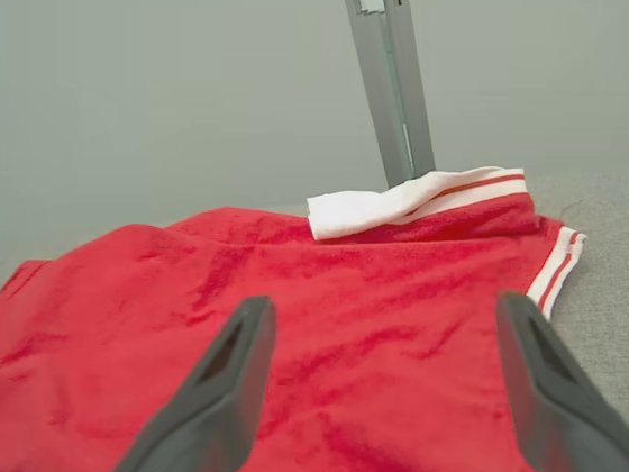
the shirt @ (39, 405) observed depth (millimeters) ... 294
camera range to the point at (562, 79) (millimeters) ... 594
the point at (484, 307) depth estimate (millimeters) ... 265
